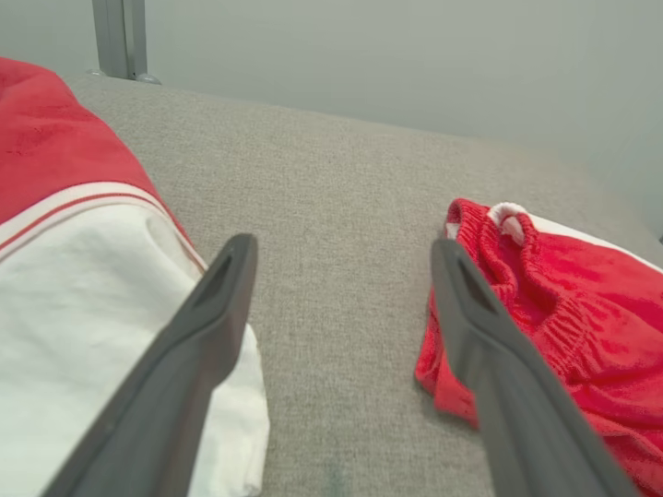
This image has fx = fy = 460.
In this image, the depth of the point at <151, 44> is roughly 62 centimetres.
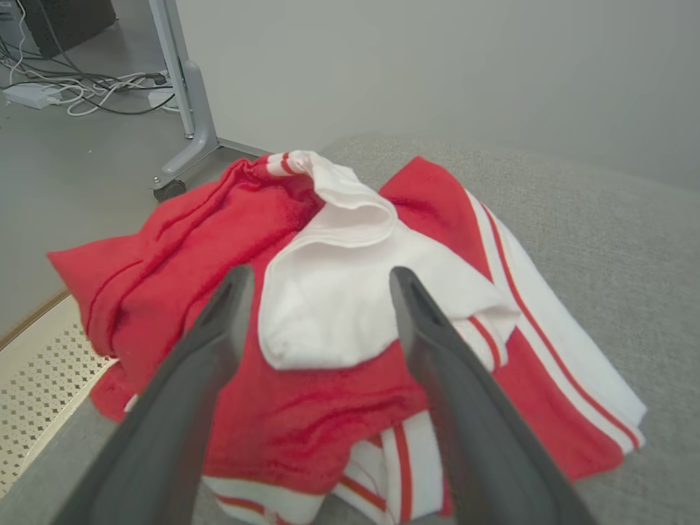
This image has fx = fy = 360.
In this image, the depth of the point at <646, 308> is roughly 18 centimetres.
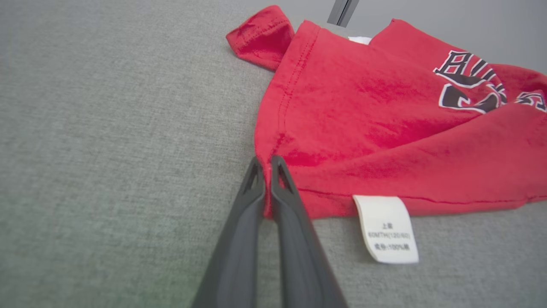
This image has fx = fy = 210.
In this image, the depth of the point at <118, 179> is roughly 10 centimetres.
